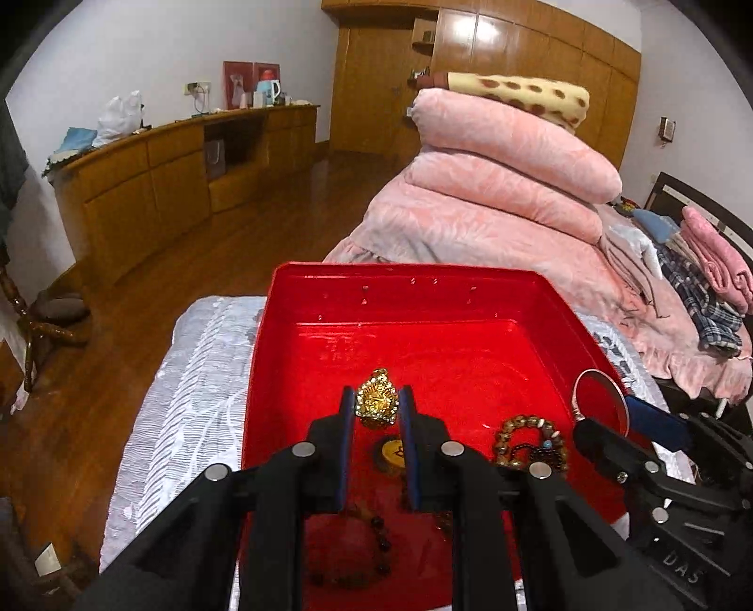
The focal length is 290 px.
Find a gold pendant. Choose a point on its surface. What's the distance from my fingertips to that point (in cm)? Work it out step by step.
Where the fingertips would meet: at (376, 395), depth ≈ 13.1 cm
Gold pendant: at (377, 395), depth ≈ 12.8 cm
Ahead = object depth - fingertip depth = 12.8 - 13.1 = -0.3 cm
Right of the fingertips ≈ 0.1 cm
Down from the fingertips ≈ -0.1 cm
Distance = √(ahead² + right² + down²) = √((-0.3)² + 0.1² + (-0.1)²) = 0.3 cm
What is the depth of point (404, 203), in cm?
66.5
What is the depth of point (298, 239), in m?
1.35
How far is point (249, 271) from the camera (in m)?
1.13
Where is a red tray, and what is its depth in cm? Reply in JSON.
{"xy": [487, 347], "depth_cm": 26.7}
